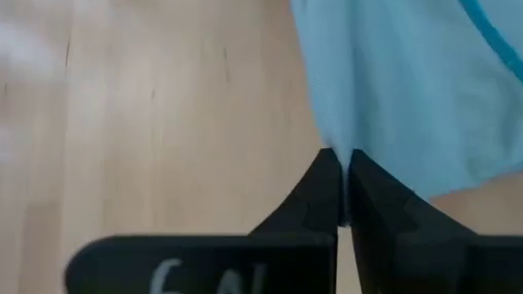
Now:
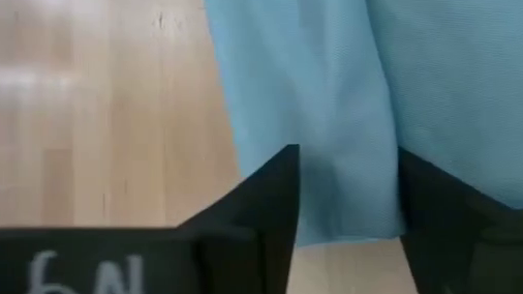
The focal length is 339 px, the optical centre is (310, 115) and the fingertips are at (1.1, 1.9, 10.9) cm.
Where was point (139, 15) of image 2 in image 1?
[134, 90]
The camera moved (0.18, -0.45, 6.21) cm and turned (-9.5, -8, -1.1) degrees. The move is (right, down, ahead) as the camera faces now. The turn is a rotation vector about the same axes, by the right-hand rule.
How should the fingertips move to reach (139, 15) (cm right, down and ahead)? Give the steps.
Match in image 1: (134, 90)
Lens distortion: small
With the camera's turn undone = (134, 90) rotated by (9.5, 8, 1.1) degrees = (188, 33)
Disparity in x = 188 − 139 = 49 px
Pixels from centre = 188 − 310 = -122 px
Depth = (focal length × move right − pixels from centre × move ahead) ÷ disparity = (339 × 0.18 − (-122) × 6.21) ÷ 49 = (61.02 − (-757.62)) ÷ 49 = 818.64 ÷ 49 = 16.7 cm
Right of the camera ≈ -8.6 cm
Down from the camera ≈ -5.0 cm
Offset = (right, down, depth) − fingertips = (-8.6, -5.0, 16.7) − (1.1, 1.9, 10.9) = (-9.7, -6.9, 5.8) cm
Between the fingers? no
